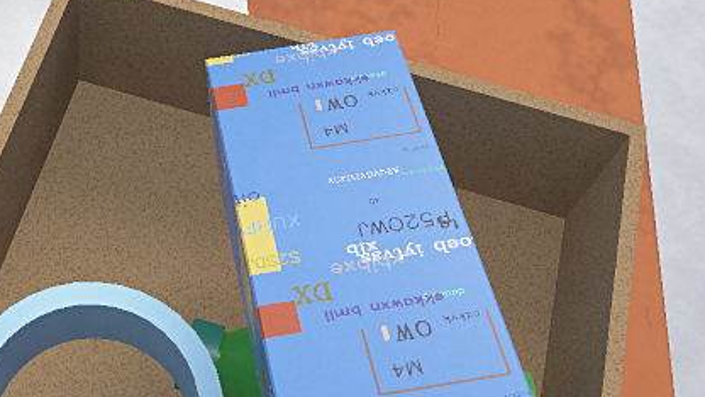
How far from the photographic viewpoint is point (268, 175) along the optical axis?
1.256ft

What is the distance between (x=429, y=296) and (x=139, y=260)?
18.3 centimetres

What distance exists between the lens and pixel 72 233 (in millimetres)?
488

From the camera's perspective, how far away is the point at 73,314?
15.08 inches

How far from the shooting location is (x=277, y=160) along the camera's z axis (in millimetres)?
388

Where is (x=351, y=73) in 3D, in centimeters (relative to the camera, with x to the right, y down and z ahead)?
(-0.1, -4.7, 41.8)

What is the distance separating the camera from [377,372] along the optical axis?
1.083 ft

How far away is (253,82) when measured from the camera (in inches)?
16.31

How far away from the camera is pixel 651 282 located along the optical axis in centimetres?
54.6

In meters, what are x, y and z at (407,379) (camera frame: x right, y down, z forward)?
(0.016, 0.054, 0.329)

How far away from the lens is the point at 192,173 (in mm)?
517

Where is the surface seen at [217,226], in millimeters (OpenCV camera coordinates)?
(-62, 13, 505)

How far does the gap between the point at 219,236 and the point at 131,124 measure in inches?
2.89

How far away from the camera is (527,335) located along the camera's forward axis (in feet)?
1.676
